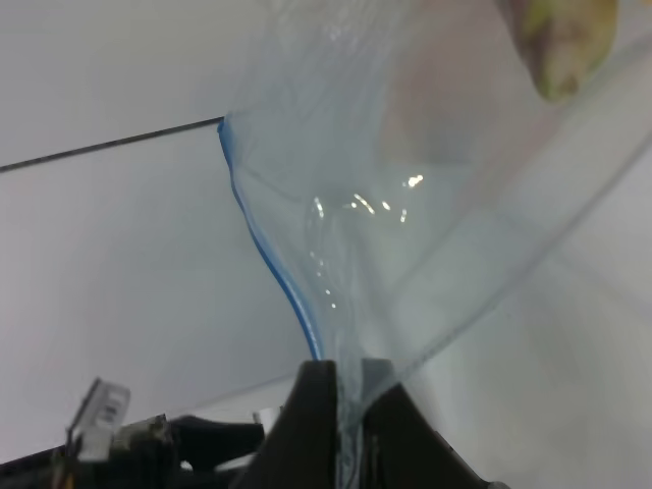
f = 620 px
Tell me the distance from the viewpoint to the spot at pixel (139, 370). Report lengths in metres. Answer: 0.782
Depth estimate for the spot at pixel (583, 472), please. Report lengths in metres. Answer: 0.324
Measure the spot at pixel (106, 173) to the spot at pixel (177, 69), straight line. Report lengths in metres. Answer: 0.143
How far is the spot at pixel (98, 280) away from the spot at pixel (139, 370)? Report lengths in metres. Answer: 0.133
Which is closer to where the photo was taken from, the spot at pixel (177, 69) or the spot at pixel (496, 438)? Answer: spot at pixel (496, 438)
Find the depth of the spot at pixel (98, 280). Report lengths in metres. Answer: 0.724
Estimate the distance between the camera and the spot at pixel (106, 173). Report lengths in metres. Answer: 0.687
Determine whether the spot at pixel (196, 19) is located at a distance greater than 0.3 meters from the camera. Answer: Yes
